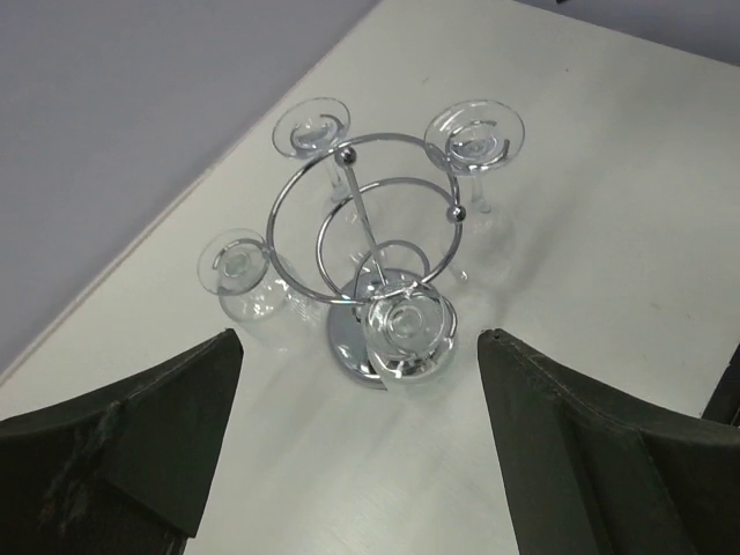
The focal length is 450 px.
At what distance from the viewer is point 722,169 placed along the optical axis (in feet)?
1.836

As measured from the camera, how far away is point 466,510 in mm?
451

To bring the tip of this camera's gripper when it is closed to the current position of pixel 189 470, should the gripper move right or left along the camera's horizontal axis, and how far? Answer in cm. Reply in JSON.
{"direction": "left", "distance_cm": 4.4}

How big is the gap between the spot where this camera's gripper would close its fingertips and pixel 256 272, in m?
0.200

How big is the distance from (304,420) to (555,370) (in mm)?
456

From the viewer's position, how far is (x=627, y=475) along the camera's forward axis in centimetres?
5.9

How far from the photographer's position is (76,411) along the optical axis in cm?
8.7

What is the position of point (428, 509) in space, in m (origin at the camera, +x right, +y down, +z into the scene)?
(0.056, 0.230, 0.458)

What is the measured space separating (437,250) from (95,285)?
49.3 cm

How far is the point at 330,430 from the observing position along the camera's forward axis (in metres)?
0.508

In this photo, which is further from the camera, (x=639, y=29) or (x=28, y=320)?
(x=639, y=29)

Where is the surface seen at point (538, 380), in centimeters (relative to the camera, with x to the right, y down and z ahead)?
(3.4, 2.0, 9.3)

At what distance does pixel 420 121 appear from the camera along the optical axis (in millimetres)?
674

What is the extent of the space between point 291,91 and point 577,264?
52.5cm

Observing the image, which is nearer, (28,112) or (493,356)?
(493,356)

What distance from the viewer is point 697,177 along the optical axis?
1.839ft

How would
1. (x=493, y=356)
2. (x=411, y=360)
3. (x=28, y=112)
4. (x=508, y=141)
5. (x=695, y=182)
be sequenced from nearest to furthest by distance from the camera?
(x=493, y=356), (x=411, y=360), (x=508, y=141), (x=28, y=112), (x=695, y=182)

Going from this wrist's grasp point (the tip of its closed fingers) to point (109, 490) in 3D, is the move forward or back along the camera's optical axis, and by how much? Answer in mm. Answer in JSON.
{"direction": "back", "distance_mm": 62}

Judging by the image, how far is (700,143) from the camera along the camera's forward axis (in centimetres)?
58.0

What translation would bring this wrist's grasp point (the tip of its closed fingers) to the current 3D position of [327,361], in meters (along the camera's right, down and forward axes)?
(-0.048, 0.075, 0.393)

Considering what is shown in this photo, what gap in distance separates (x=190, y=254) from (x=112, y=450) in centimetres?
59.9

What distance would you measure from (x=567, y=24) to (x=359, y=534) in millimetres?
779

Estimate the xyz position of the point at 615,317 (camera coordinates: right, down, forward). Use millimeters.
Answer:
(273, 39, 506)

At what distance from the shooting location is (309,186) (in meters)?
0.660

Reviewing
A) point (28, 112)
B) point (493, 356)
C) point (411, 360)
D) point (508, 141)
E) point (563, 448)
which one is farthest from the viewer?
point (28, 112)

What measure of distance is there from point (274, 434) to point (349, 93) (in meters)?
0.527

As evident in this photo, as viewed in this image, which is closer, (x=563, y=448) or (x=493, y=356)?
(x=563, y=448)
